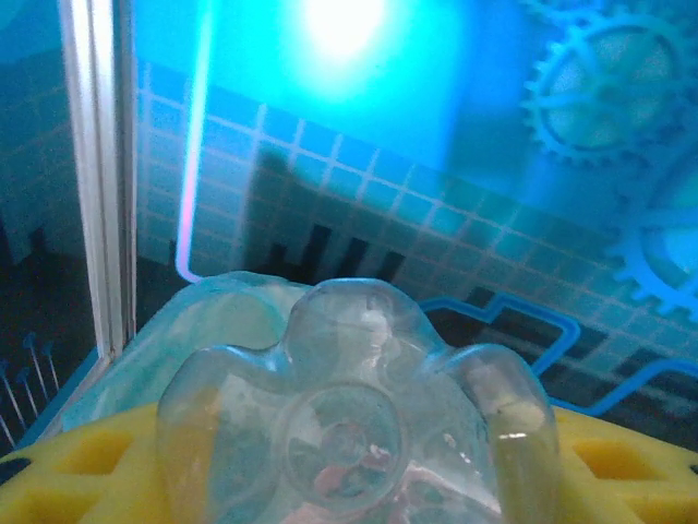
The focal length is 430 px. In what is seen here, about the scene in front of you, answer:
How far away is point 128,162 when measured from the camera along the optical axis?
434 millimetres

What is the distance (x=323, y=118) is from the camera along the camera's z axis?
1.266 ft

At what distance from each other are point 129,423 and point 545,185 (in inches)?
15.81

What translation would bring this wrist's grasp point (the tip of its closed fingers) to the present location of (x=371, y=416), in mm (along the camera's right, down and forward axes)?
(2, -11, -31)

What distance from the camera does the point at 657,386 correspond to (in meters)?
0.532

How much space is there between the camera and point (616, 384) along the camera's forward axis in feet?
1.775

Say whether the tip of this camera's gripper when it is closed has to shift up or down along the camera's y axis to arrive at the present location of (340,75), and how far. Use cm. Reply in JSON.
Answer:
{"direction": "up", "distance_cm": 19.2}

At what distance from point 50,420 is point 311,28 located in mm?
547

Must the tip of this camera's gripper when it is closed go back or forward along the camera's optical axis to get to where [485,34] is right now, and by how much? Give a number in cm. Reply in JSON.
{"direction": "forward", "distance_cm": 23.2}

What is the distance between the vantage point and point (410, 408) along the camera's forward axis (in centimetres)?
6.3

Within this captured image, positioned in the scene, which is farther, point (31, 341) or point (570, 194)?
point (31, 341)

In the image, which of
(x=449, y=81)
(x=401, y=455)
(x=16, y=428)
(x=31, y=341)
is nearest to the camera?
(x=401, y=455)

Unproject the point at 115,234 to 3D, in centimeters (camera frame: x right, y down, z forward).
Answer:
(-26.1, -3.0, 47.1)

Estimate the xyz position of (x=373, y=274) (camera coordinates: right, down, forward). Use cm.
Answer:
(2.8, 1.5, 49.2)

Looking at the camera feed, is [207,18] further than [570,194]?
No

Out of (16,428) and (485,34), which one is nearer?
(485,34)

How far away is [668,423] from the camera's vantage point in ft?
1.871

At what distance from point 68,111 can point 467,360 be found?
16.74 inches

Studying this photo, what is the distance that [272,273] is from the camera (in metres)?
0.512

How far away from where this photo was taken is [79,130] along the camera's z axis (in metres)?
0.383

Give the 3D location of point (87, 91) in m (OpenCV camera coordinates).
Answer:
(-0.224, -0.146, 0.361)

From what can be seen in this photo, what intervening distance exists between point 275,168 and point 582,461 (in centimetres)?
39.7

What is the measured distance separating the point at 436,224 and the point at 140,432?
393mm

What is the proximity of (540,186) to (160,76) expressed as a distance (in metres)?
0.363

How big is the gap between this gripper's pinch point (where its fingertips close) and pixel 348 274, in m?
0.405

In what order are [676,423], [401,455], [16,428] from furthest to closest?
[676,423] → [16,428] → [401,455]

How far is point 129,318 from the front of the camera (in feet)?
1.935
